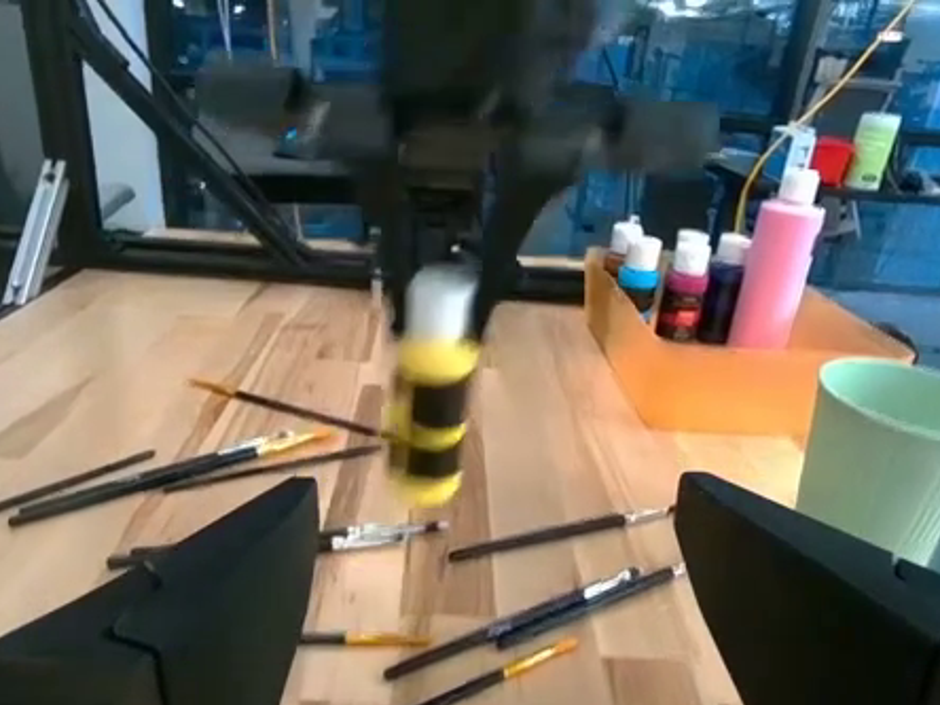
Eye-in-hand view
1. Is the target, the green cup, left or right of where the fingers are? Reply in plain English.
Right, I think.
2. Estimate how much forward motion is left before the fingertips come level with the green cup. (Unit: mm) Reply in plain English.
About 217 mm along the axis.
